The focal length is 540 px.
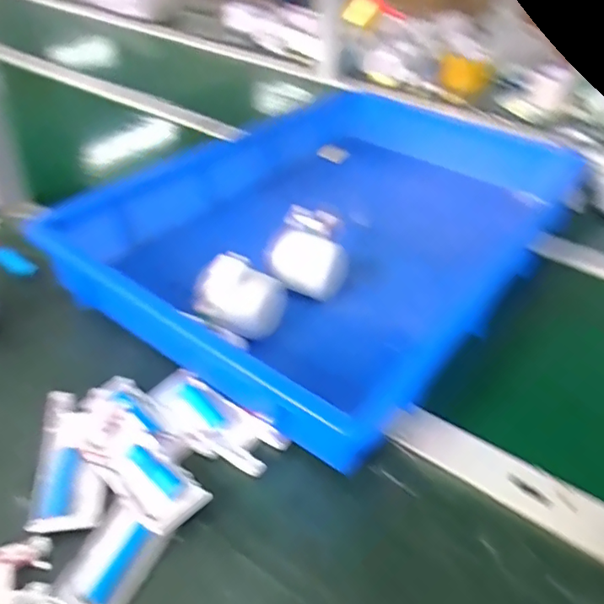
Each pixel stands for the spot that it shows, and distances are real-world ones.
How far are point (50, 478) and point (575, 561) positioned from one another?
35.9 cm

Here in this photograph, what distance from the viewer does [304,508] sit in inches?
15.14

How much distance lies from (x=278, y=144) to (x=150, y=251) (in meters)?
0.244

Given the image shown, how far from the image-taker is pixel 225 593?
0.334 m

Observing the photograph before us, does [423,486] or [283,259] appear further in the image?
[283,259]

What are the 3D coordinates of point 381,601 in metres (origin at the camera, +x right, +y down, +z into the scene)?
(0.050, 0.186, 0.336)

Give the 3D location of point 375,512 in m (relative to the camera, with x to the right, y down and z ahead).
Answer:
(0.052, 0.149, 0.384)

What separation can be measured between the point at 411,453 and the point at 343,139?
51.3 centimetres

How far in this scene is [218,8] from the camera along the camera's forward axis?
1301 millimetres

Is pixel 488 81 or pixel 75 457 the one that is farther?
pixel 488 81

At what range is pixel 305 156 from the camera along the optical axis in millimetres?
760

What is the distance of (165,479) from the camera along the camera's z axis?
36.1 centimetres

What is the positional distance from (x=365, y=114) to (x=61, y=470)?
607 millimetres

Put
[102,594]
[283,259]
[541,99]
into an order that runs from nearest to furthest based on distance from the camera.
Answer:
[102,594] < [283,259] < [541,99]

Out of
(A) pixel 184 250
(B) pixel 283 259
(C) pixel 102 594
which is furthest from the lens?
(A) pixel 184 250

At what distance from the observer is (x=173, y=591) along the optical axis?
33.0 centimetres

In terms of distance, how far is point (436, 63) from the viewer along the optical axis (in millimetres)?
1106

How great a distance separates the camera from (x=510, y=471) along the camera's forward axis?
40.5cm

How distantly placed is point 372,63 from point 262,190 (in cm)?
48.0

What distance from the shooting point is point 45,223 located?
0.486 m

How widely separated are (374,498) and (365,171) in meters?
0.505

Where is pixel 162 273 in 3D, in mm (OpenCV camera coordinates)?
(-159, -32, 615)

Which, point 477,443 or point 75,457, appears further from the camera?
point 477,443
